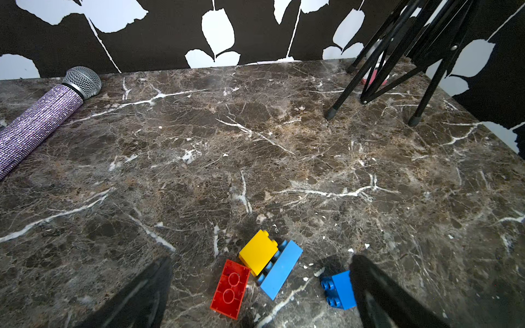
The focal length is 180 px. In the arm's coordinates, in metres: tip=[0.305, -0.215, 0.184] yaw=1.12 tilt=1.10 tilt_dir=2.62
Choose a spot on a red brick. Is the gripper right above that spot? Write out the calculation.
Red brick: at (229, 287)
Going straight down, the gripper lands at: (241, 283)
Gap right in the image: about -0.013 m
Gap up in the image: about -0.004 m
Image right, in the arm's axes = (cos(yaw), sin(yaw)) = (cos(1.12), sin(1.12)) = (0.436, 0.900)
Image up, in the arm's axes = (-sin(yaw), cos(yaw)) = (-0.900, 0.436)
Move = gap right * image right + gap up * image up = -0.013 * (0.436, 0.900) + (-0.004) * (-0.900, 0.436) = (-0.002, -0.013) m
New position = tip + move = (0.305, -0.215) + (-0.002, -0.013) = (0.303, -0.228) m
Length of the move = sqrt((-0.002)^2 + (-0.013)^2) = 0.013 m
Lined up (within 0.02 m)? 0.013 < 0.02, so yes
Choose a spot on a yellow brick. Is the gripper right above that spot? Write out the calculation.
Yellow brick: at (258, 251)
Going straight down, the gripper lands at: (241, 283)
Gap right in the image: about 0.018 m
Gap up in the image: about 0.031 m
Image right, in the arm's axes = (cos(yaw), sin(yaw)) = (cos(1.12), sin(1.12)) = (0.436, 0.900)
Image up, in the arm's axes = (-sin(yaw), cos(yaw)) = (-0.900, 0.436)
Move = gap right * image right + gap up * image up = 0.018 * (0.436, 0.900) + 0.031 * (-0.900, 0.436) = (-0.020, 0.030) m
New position = tip + move = (0.305, -0.215) + (-0.020, 0.030) = (0.285, -0.185) m
Length of the move = sqrt((-0.020)^2 + 0.030^2) = 0.036 m
Lined up (within 0.02 m)? 0.036 >= 0.02, so no
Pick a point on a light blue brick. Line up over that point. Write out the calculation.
Light blue brick: at (281, 266)
Going straight down, the gripper lands at: (241, 283)
Gap right in the image: about 0.046 m
Gap up in the image: about 0.016 m
Image right, in the arm's axes = (cos(yaw), sin(yaw)) = (cos(1.12), sin(1.12)) = (0.436, 0.900)
Image up, in the arm's axes = (-sin(yaw), cos(yaw)) = (-0.900, 0.436)
Move = gap right * image right + gap up * image up = 0.046 * (0.436, 0.900) + 0.016 * (-0.900, 0.436) = (0.006, 0.048) m
New position = tip + move = (0.305, -0.215) + (0.006, 0.048) = (0.311, -0.167) m
Length of the move = sqrt(0.006^2 + 0.048^2) = 0.048 m
Already lined up (within 0.02 m)? 0.048 >= 0.02, so no
